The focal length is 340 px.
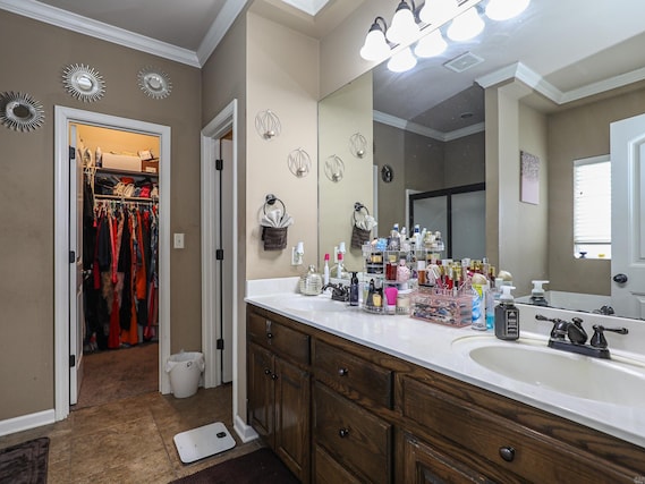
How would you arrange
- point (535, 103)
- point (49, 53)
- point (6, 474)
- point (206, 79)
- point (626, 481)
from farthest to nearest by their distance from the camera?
point (206, 79)
point (49, 53)
point (6, 474)
point (535, 103)
point (626, 481)

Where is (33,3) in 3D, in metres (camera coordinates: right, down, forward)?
(-1.84, -1.51, 2.05)

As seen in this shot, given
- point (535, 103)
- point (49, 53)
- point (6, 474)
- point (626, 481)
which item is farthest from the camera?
point (49, 53)

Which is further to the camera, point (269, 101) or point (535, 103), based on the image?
point (269, 101)

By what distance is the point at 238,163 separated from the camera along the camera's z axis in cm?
211

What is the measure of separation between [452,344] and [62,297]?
243cm

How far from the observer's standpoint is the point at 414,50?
182 centimetres

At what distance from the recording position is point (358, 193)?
7.23 feet

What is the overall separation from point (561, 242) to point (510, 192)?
27 cm

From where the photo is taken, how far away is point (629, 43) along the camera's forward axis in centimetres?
114

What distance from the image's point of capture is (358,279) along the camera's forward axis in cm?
195

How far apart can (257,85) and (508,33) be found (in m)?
1.33

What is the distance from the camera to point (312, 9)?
2.08 metres

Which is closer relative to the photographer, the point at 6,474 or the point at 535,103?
the point at 535,103

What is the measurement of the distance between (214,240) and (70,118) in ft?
4.21

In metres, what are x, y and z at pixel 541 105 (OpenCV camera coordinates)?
(0.85, -0.53, 1.35)

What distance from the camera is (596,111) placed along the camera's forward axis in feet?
3.97

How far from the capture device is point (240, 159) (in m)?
2.08

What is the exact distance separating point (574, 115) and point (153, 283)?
3849mm

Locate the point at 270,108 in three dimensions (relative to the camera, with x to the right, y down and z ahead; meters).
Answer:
(-0.33, -0.84, 2.11)

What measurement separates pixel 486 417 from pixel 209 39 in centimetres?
279

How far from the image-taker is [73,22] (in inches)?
86.3
